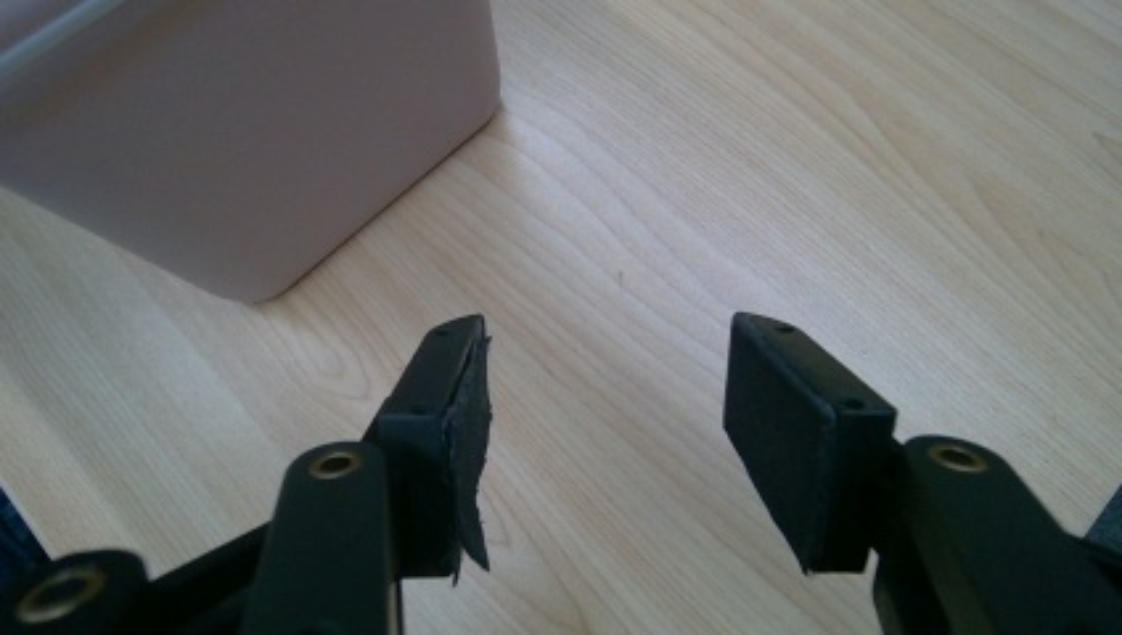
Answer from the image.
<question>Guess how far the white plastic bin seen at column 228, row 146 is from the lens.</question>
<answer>161 mm</answer>
